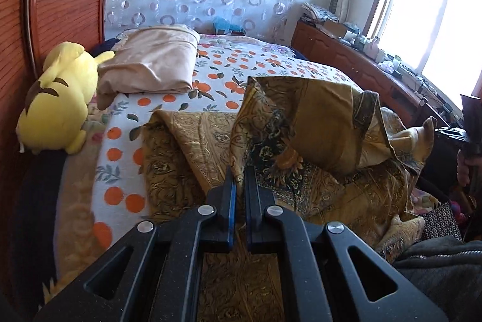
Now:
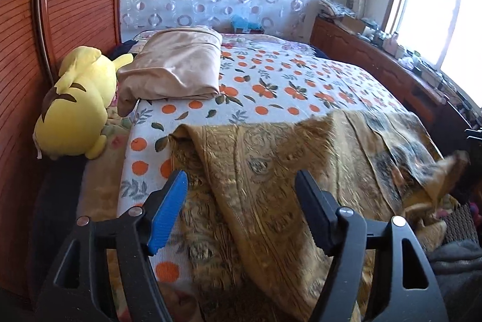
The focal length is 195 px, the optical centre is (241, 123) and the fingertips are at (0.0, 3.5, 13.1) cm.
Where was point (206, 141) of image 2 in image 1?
[173, 117]
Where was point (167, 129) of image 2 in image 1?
[141, 119]
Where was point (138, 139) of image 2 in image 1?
[113, 128]
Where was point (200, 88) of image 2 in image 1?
[174, 82]
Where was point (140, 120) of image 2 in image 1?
[116, 111]
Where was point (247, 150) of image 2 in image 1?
[211, 126]
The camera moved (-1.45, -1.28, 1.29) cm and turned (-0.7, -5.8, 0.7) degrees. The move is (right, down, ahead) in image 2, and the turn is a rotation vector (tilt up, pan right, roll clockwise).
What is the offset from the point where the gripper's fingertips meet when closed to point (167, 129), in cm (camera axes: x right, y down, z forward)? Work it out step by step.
In image 1: (141, 119)
Lens distortion: noticeable, but triangulation still works here
Corrected for the turn = (141, 119) rotated by (0.7, 5.8, -0.7) degrees = (165, 118)
Shift in y = 118 - 129 = -11 px
Pixels from centre = 118 - 123 = -5 px
Depth = (focal length × move down - pixels from centre × move ahead) / shift = (195 × (-1.28) - (-5) × 1.29) / (-11) = (-249.6 - (-6.45)) / (-11) = -243.15 / (-11) = 22.1 cm
Right of the camera ≈ -8.9 cm
Down from the camera ≈ 0.6 cm
From the fingertips = (right, down, depth) - fingertips = (-8.9, 0.6, 22.1) - (0.0, 3.5, 13.1) = (-8.9, -2.9, 9.0) cm
Between the fingers? no
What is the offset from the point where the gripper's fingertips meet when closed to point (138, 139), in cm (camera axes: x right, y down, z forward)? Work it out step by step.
In image 1: (113, 128)
Lens distortion: too large to triangulate
Estimated depth ≈ 20.9 cm
Right of the camera ≈ -12.4 cm
Down from the camera ≈ 1.9 cm
From the fingertips = (right, down, depth) - fingertips = (-12.4, 1.9, 20.9) - (0.0, 3.5, 13.1) = (-12.4, -1.6, 7.8) cm
Between the fingers? no
